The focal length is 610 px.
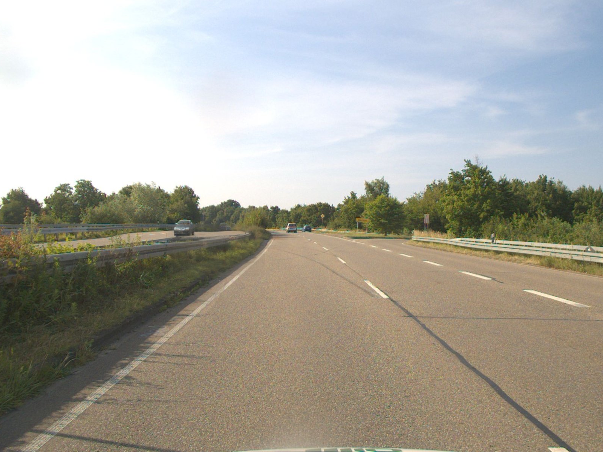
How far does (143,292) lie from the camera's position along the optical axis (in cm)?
1172

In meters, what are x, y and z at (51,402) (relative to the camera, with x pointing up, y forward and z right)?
(-1.45, 5.31, -2.14)

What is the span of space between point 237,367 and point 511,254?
26.6 meters

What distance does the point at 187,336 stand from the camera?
27.4 feet

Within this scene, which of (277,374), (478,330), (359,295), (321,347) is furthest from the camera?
(359,295)

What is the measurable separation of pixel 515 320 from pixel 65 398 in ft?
23.3

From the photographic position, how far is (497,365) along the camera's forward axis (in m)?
6.64

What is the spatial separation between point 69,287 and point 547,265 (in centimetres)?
1994

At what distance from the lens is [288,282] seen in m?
16.2

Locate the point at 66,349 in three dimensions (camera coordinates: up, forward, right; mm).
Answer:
(-1244, 6527, -2486)

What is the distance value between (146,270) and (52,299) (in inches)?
242

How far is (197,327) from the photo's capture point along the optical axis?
906 centimetres

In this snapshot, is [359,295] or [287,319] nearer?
[287,319]

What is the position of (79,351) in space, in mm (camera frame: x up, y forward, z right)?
(-1309, 6768, -2435)

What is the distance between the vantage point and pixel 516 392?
5576mm

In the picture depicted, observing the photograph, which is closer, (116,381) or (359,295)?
(116,381)

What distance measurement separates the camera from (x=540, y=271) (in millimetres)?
20757

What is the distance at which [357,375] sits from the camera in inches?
246

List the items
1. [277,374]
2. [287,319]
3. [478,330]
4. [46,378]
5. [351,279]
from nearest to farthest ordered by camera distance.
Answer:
1. [46,378]
2. [277,374]
3. [478,330]
4. [287,319]
5. [351,279]

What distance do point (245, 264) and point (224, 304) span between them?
11243 millimetres

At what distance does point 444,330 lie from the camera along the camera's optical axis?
8818 mm

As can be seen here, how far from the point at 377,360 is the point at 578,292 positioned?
8.96 m

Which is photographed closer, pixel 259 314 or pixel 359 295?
pixel 259 314
